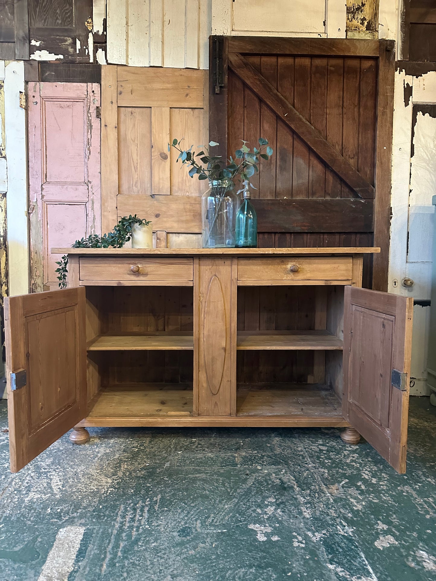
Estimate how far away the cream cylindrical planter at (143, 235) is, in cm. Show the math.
Edge pixels: (142, 224), (142, 248)
Real size ≈ 12.2 cm
Size in the image = 248 − 224 = 24 px
Focal length ≈ 350 px
Depth = focal length × real size ÷ size in the image = 350 × 12.2 ÷ 24 = 177.9 cm
